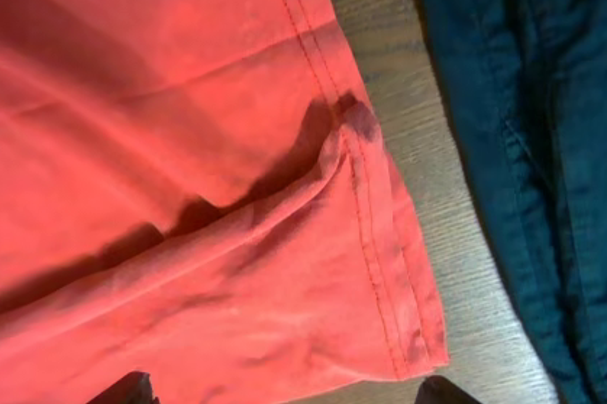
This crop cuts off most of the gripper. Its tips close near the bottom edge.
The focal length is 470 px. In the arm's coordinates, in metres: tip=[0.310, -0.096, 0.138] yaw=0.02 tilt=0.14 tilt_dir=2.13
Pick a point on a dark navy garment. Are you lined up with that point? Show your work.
Dark navy garment: pixel (593, 55)
Spot straight below the gripper: (306, 207)
Offset right in the image ≈ 0.112 m
Offset up in the image ≈ 0.071 m
Image right, in the arm's axes = (cos(yaw), sin(yaw)) = (cos(0.02), sin(0.02)) = (1.000, 0.020)
Image up, in the arm's axes = (-sin(yaw), cos(yaw)) = (-0.020, 1.000)
Move = offset right × image right + offset up × image up = 0.112 × (1.000, 0.020) + 0.071 × (-0.020, 1.000) = (0.111, 0.073) m
Target = tip + move = (0.310, -0.096) + (0.111, 0.073) = (0.421, -0.023) m
Length of the move = √(0.111² + 0.073²) = 0.133 m
Lined up (within 0.02 m)? 0.133 ≥ 0.02, so no
